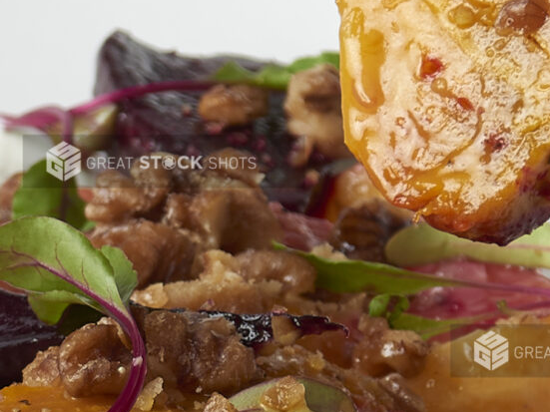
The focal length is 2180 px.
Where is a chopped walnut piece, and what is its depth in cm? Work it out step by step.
Position in the image: (215, 290)
Opposite edges: (137, 292), (285, 287)
Apparent size = √((285 - 137)² + (292 - 287)²) = 148 px
Actual size ≈ 1.9 cm
Distance = focal length · actual size / apparent size = 2180 · 1.9 / 148 = 28.0 cm
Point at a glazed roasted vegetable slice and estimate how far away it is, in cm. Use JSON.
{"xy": [449, 42], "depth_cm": 24.8}
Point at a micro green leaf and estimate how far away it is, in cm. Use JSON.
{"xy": [516, 250], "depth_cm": 32.0}
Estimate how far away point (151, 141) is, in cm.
35.1
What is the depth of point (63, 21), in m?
0.42
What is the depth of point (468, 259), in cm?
31.5
